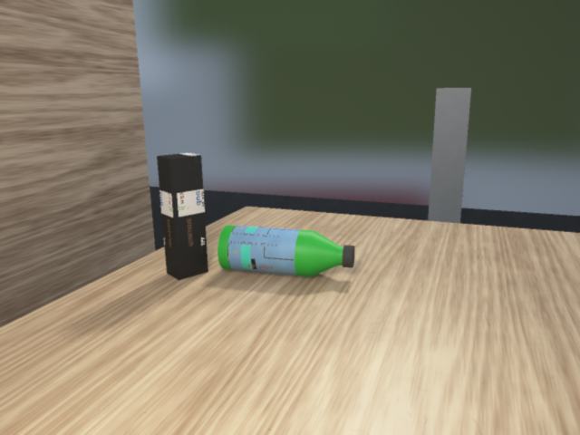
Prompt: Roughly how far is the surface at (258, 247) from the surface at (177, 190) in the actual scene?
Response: 13.1 cm

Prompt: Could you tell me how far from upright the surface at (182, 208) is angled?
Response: 0 deg

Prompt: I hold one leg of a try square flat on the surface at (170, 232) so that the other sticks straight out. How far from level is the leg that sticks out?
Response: 0 deg

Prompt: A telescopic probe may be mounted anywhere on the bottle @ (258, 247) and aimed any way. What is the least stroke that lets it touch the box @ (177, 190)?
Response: 2.0 cm

